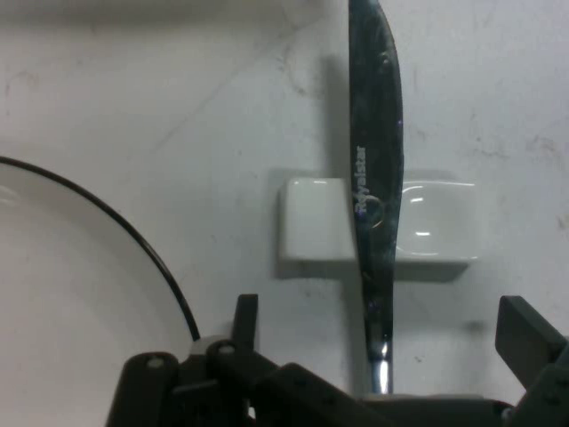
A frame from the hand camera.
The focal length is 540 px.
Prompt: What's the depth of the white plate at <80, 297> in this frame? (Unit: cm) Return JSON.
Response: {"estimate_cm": 19.8}

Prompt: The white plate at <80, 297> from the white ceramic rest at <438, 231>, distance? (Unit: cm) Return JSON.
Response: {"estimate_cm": 13.1}

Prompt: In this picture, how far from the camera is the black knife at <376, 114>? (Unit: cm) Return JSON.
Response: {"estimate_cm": 18.4}

